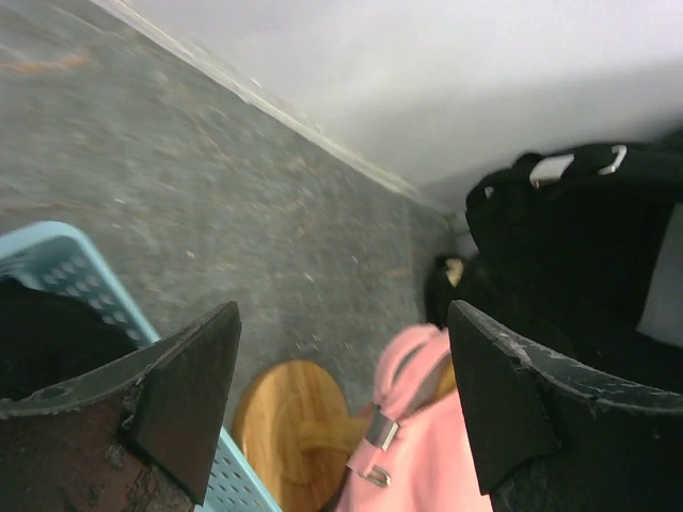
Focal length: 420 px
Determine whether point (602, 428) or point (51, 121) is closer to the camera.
point (602, 428)
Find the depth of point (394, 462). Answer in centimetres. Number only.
27.9
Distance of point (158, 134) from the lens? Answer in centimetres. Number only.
41.6
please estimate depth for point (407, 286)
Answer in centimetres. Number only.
72.3
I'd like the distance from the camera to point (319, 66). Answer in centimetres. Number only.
49.5
